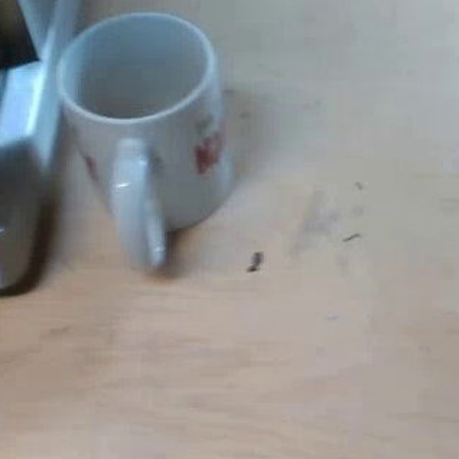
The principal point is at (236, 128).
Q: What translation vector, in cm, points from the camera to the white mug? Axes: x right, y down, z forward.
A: (-5.6, -2.9, 50.3)
